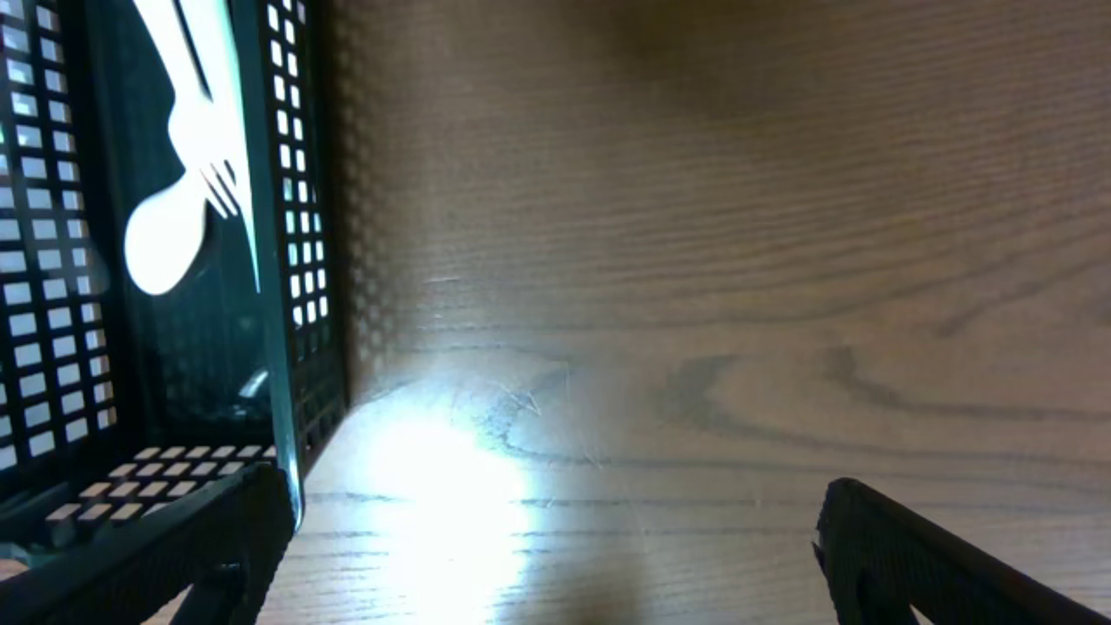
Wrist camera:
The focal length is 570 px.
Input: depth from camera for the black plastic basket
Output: about 26.7cm
